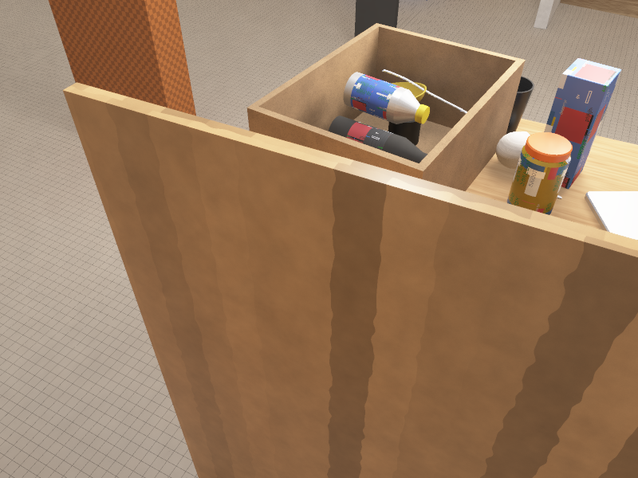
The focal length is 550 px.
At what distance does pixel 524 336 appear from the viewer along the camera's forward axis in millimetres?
499

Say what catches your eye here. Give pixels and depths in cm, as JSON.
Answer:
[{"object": "ball", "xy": [510, 148], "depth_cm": 97.3}, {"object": "box", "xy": [580, 109], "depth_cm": 87.9}, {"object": "bottle", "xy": [383, 99], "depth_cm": 92.7}, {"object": "jar", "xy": [540, 172], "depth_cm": 84.3}]

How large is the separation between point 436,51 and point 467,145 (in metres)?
0.27

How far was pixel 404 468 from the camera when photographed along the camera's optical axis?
75.8 cm

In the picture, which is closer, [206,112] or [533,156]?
[533,156]

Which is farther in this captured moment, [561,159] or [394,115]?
[394,115]

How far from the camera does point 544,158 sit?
829 mm

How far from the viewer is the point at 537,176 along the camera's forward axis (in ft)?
2.79

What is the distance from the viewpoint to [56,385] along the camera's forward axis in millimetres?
1477

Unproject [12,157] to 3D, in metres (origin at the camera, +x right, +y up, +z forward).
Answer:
(-1.265, 0.337, 2.271)

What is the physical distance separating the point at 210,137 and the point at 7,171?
2.03 meters

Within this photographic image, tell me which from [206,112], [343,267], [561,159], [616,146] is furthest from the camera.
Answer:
[206,112]

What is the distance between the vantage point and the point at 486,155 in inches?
39.19

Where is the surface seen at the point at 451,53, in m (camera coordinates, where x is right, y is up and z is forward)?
(0.247, 0.345, 1.023)

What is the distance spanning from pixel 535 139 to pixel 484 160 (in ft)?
0.50

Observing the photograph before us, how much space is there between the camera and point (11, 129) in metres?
2.43

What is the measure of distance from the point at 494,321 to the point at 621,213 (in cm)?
53.3

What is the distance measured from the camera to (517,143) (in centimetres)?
96.9
